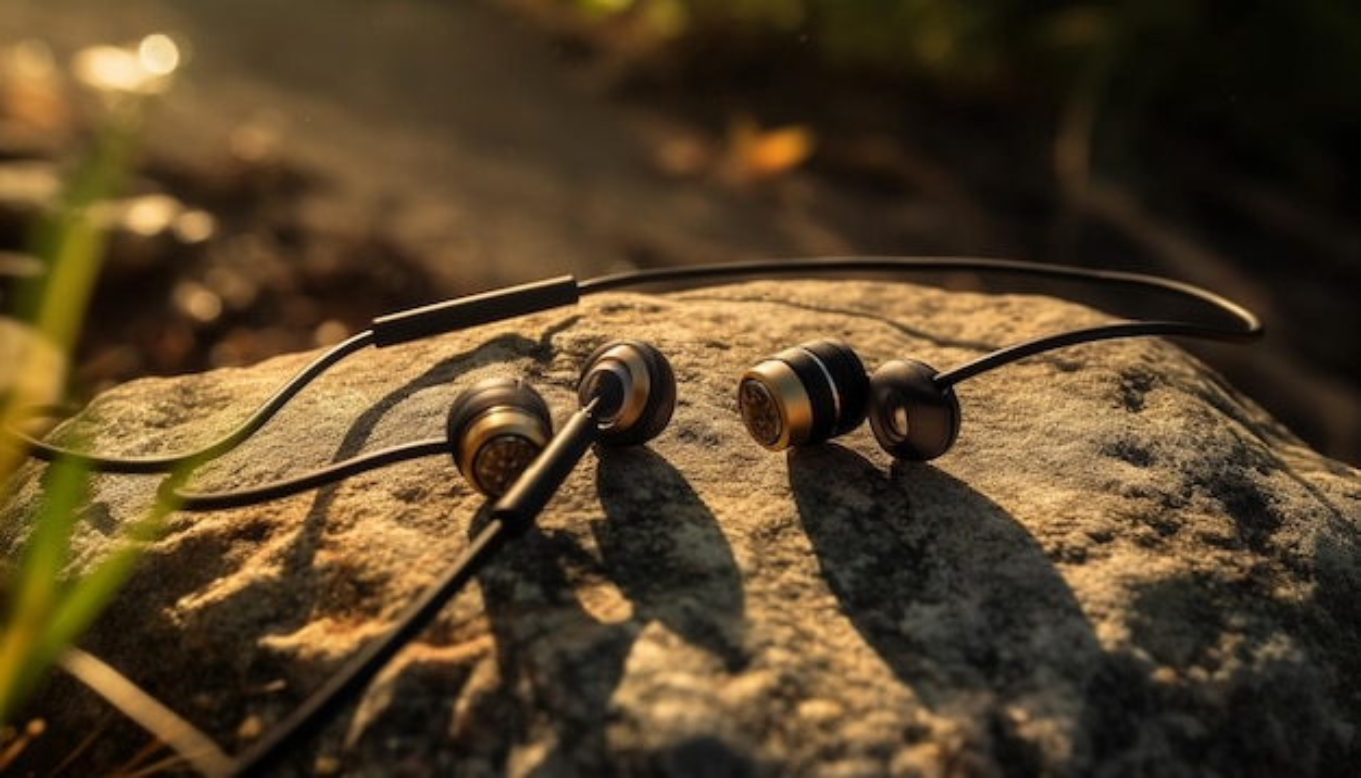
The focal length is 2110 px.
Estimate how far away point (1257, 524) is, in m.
0.28
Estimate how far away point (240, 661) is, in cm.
25.7
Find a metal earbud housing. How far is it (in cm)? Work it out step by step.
Position in the image: (803, 394)
Endpoints: (742, 416), (868, 377)
Span in the image = √((868 - 742)² + (416 - 377)²) = 132 px
True span ≈ 1.7 cm
Distance from the camera = focal length · true span / span in the image = 2110 · 1.7 / 132 = 27.2 cm
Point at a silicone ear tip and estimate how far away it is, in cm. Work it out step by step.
Position in the image: (629, 392)
Endpoints: (614, 342), (644, 442)
Span in the image = √((644 - 614)² + (442 - 342)²) = 104 px
True span ≈ 1.3 cm
Distance from the camera = focal length · true span / span in the image = 2110 · 1.3 / 104 = 26.4 cm
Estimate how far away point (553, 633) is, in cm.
24.5
